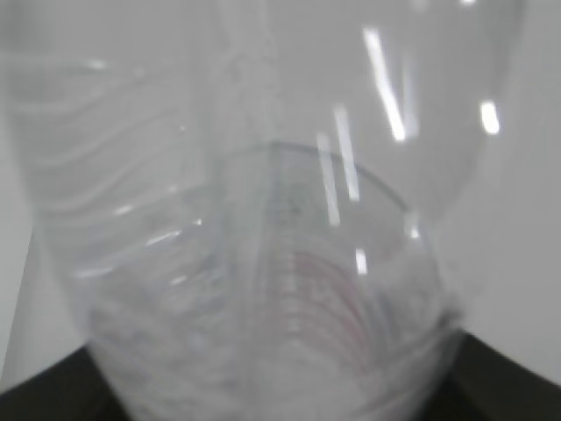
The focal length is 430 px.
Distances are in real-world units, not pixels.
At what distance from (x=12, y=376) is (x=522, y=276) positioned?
1.538ft

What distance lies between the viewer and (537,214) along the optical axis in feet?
1.13

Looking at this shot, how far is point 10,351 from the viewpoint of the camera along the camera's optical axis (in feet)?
1.39

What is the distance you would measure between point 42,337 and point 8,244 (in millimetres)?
97

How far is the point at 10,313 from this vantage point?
1.409ft

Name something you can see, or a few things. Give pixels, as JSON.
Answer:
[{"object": "blurred bottle", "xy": [264, 264]}]

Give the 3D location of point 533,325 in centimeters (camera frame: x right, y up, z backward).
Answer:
(18.6, -9.8, -32.2)

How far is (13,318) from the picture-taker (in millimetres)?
431

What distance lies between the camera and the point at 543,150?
357mm

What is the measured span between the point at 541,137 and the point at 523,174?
36 mm

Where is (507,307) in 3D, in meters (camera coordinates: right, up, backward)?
(0.173, -0.087, -0.335)

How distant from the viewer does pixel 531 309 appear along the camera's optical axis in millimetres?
326

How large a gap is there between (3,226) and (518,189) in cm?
47.1

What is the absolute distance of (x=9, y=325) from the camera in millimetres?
427

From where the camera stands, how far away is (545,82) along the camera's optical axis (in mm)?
376
